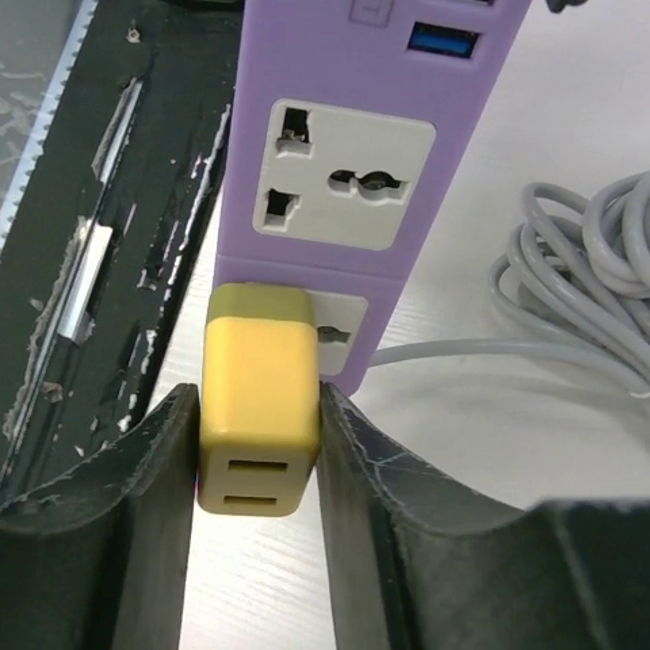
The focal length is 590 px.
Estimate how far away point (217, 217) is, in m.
0.336
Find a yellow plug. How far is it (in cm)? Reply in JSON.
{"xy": [262, 373], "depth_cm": 13.0}
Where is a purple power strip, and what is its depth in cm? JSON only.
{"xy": [325, 53], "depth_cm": 10.5}
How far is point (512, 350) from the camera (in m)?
0.271
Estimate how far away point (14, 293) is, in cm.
34.7
